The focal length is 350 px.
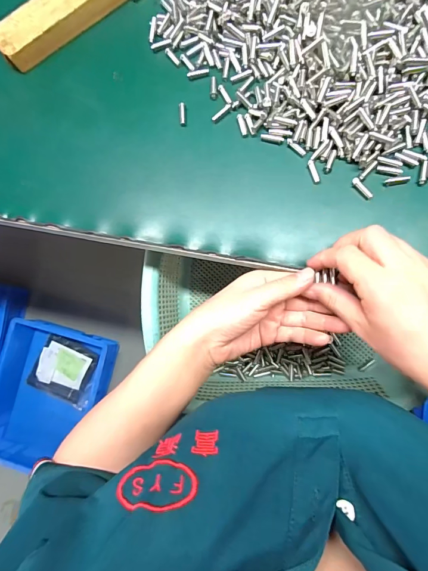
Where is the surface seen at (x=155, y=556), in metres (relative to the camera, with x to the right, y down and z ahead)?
(-0.030, 0.139, 0.177)

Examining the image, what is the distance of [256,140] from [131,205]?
0.434 ft

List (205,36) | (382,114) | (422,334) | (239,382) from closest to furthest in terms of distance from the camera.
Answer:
(422,334)
(382,114)
(205,36)
(239,382)

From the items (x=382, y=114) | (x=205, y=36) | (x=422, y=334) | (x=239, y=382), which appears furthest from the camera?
(x=239, y=382)

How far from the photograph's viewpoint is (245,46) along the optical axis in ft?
1.066

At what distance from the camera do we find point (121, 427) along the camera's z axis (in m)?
0.303

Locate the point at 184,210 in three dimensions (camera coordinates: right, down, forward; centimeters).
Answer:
(-2.7, -7.0, 32.1)

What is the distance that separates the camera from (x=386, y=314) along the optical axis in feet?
0.773

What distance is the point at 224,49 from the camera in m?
0.330

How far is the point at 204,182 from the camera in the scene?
32.3 centimetres

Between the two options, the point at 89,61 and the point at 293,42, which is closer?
the point at 293,42

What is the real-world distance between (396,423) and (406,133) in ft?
0.797

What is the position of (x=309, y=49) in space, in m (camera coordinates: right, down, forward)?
(0.085, -0.210, 0.307)

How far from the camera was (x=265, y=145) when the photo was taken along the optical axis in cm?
32.1

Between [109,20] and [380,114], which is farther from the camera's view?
[109,20]

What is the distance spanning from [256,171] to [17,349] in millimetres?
1012

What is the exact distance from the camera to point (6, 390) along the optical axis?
3.434 feet

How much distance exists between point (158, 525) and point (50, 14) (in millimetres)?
444

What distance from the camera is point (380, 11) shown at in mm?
299

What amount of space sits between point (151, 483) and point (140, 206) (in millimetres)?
232

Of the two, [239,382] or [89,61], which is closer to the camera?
[89,61]

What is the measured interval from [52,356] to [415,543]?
42.51 inches

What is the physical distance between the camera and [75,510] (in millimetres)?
207
